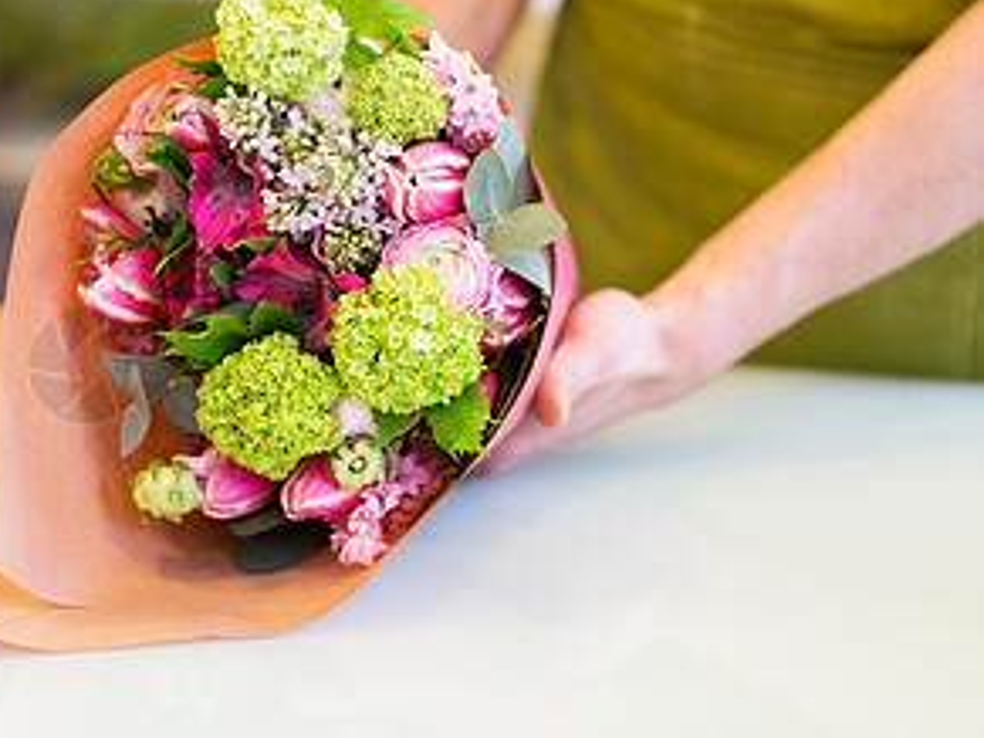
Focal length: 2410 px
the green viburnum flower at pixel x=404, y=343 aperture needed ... 68 mm
